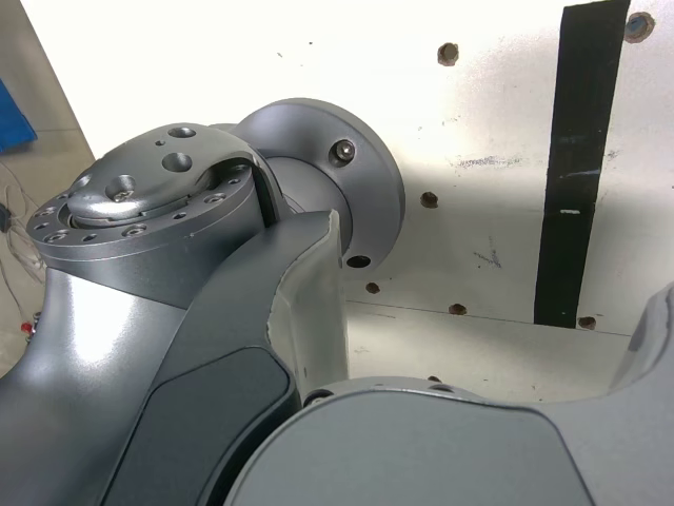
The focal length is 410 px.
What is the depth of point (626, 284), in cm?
19.2
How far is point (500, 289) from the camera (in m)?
0.219
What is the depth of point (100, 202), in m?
0.109
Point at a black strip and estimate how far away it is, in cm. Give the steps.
Pixel: (574, 179)
Edges: (549, 156), (601, 165)
Size in the image = √((601 - 549)² + (165 - 156)²) = 53 px
True size ≈ 2.1 cm
Depth = focal length × true size / size in the image = 410 × 2.1 / 53 = 16.2 cm
